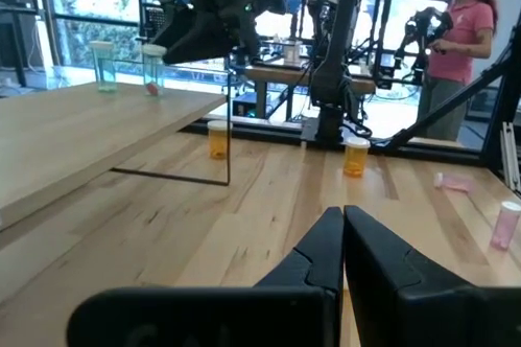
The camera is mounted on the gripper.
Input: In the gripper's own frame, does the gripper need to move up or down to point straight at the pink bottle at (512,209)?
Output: down
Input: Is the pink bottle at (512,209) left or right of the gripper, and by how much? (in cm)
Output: right by 24.9 cm
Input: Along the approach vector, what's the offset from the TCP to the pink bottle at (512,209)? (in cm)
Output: 29.1 cm
